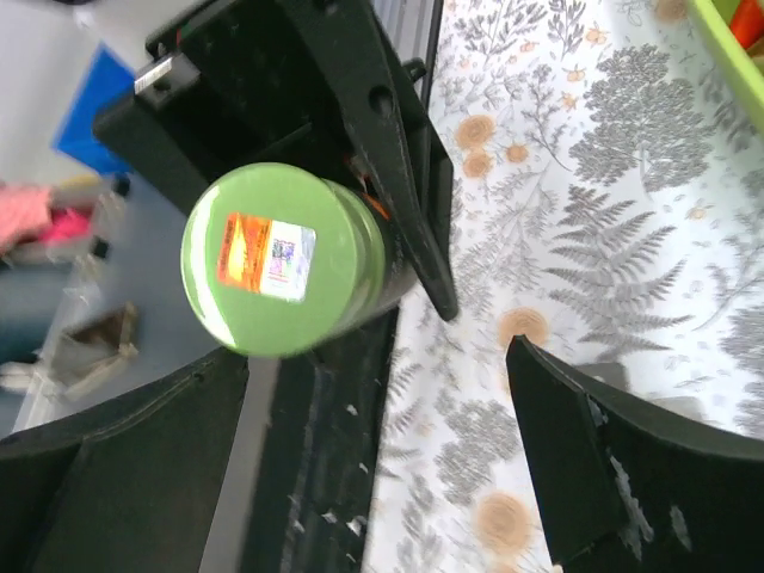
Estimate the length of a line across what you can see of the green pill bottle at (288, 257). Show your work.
Physical size ≈ 5.0 cm
Endpoints: (246, 166), (326, 339)
Apparent size = √((326 − 246)² + (339 − 166)²) = 191 px
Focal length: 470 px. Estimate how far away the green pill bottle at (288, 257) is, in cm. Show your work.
Distance = focal length × physical size ÷ apparent size = 470 × 5.0 ÷ 191 = 12.3 cm
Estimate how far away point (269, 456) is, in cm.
45.7
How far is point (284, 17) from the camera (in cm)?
15.0
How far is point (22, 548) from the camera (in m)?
0.06
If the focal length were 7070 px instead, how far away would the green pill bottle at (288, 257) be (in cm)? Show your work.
Distance = focal length × physical size ÷ apparent size = 7070 × 5.0 ÷ 191 = 185.1 cm
